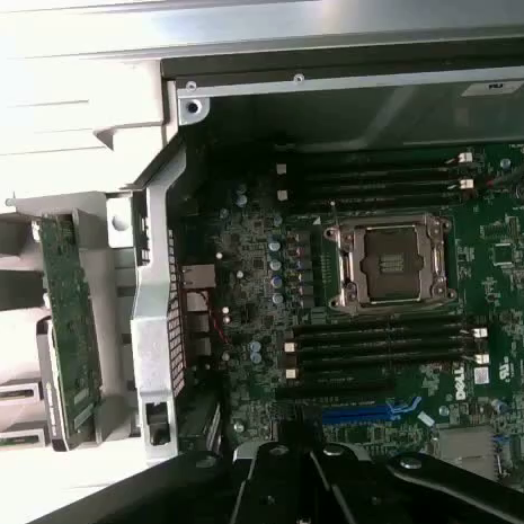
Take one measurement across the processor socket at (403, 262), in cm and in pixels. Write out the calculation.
Physical span ≈ 8.4 cm
Edge pixels: (339, 267), (444, 260)
Span in pixels = √((444 − 339)² + (267 − 260)²) = 105 px
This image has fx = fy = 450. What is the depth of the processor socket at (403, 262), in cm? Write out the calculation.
Distance = focal length × physical span ÷ span in pixels = 450 × 8.4 ÷ 105 = 36.0 cm
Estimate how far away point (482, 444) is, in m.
0.351
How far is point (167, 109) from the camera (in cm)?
20.5
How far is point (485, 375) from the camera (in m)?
0.356
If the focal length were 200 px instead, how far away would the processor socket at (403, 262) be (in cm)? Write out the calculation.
Distance = focal length × physical span ÷ span in pixels = 200 × 8.4 ÷ 105 = 16.0 cm
